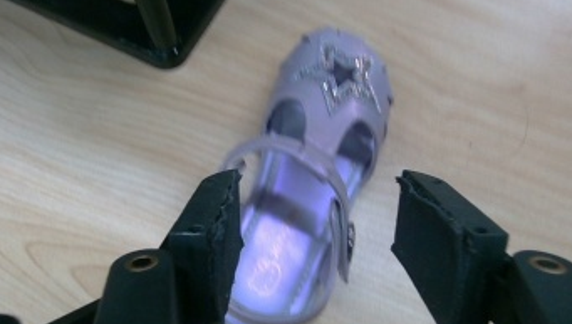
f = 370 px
How much further from the lens than the sandal at <307, 192> is point <395, 84>? -> 2.0 inches
In three-dimensional space, how far apart are point <148, 140> and the sandal at <307, 192>? -> 4.0 inches
How far do you reckon point <202, 145> is from point <395, 84>? -> 5.2 inches
